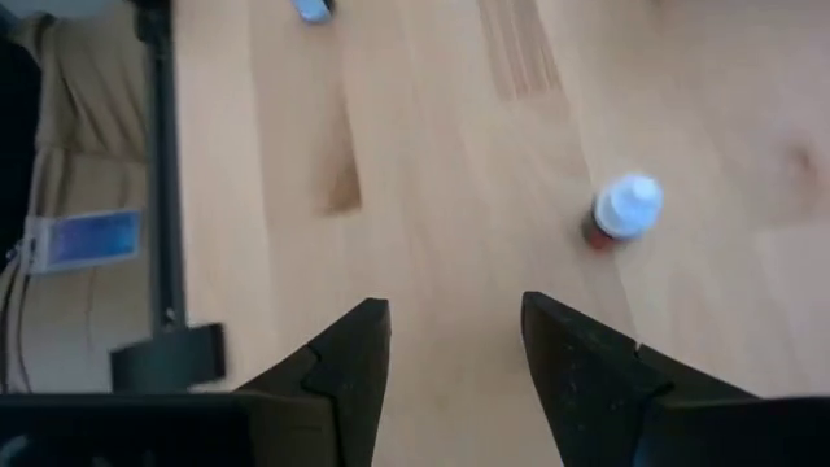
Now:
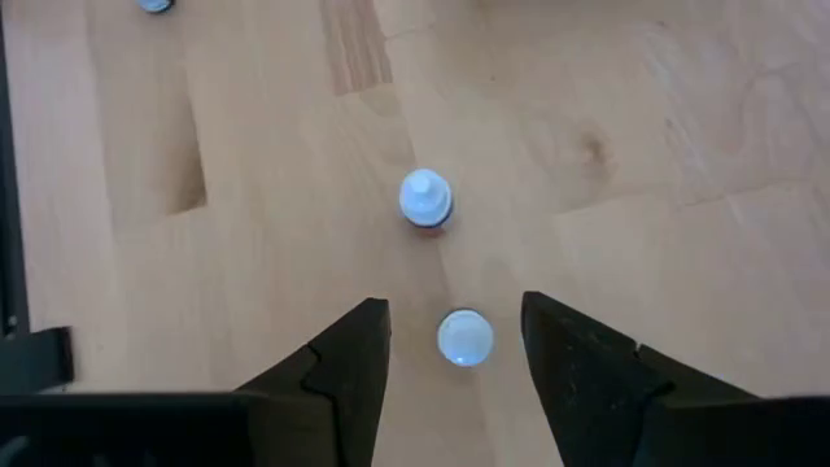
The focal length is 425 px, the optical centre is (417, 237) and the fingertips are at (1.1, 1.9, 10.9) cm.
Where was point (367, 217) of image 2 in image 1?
[533, 229]
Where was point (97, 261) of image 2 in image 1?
[251, 260]
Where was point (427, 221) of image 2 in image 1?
[623, 231]
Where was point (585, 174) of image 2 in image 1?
[793, 189]
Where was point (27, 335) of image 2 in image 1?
[184, 329]
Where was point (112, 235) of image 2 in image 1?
[267, 235]
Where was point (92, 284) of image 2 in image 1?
[246, 282]
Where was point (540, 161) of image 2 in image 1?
[735, 173]
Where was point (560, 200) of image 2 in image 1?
[762, 216]
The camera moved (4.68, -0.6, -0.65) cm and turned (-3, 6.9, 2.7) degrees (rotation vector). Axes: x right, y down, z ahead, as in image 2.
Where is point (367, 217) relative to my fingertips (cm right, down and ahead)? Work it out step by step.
In image 1: (533, 229)
Lens distortion: small
With the camera's turn undone = (533, 229) rotated by (3, -6.9, -2.7) degrees = (479, 203)
Shift in x = 479 − 367 = 112 px
Pixels from centre = 479 − 417 = 62 px
Depth = (focal length × move right − pixels from centre × move ahead) ÷ shift = (425 × 4.68 − 62 × (-0.65)) ÷ 112 = (1989 − (-40.3)) ÷ 112 = 2029.3 ÷ 112 = 18.1 cm
Right of the camera = (x − centre x) × depth ÷ focal length = (367 − 417) × 18.1 ÷ 425 = -2.1 cm
Down from the camera = (y − centre y) × depth ÷ focal length = (217 − 237) × 18.1 ÷ 425 = -0.9 cm
Offset = (right, down, depth) − fingertips = (-2.1, -0.9, 18.1) − (1.1, 1.9, 10.9) = (-3.2, -2.8, 7.2) cm
Would closing now pinch that exact spot? no
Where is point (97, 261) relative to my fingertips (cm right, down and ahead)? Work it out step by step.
In image 1: (251, 260)
Lens distortion: small
With the camera's turn undone = (251, 260) rotated by (3, -6.9, -2.7) degrees = (190, 248)
Shift in x = 190 − 97 = 93 px
Pixels from centre = 190 − 417 = -227 px
Depth = (focal length × move right − pixels from centre × move ahead) ÷ shift = (425 × 4.68 − (-227) × (-0.65)) ÷ 93 = (1989 − 147.55) ÷ 93 = 1841.45 ÷ 93 = 19.8 cm
Right of the camera ≈ -15.1 cm
Down from the camera ≈ 1.1 cm
Offset = (right, down, depth) − fingertips = (-15.1, 1.1, 19.8) − (1.1, 1.9, 10.9) = (-16.2, -0.8, 8.9) cm
Would closing now pinch that exact spot? no
